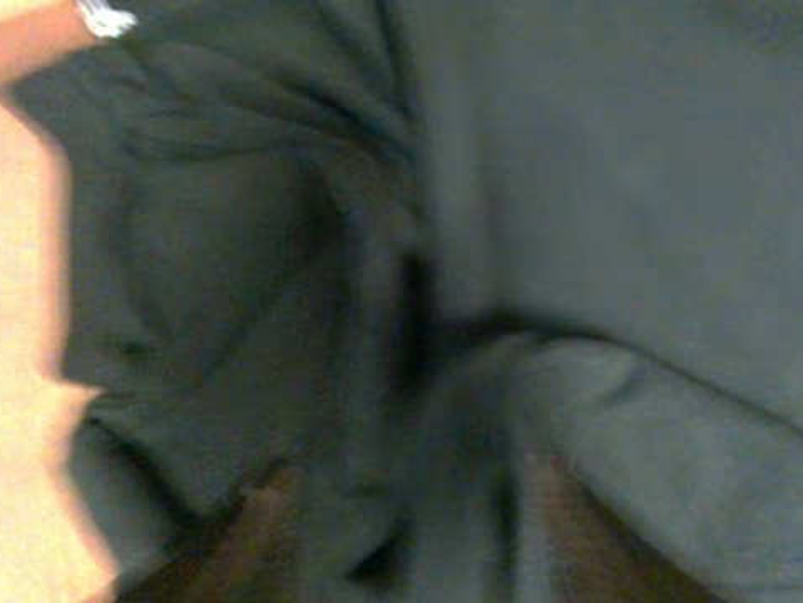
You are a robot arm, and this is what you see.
- Is the black garment @ 636,218 positioned less than 8 cm from the arm's fingertips?
- no
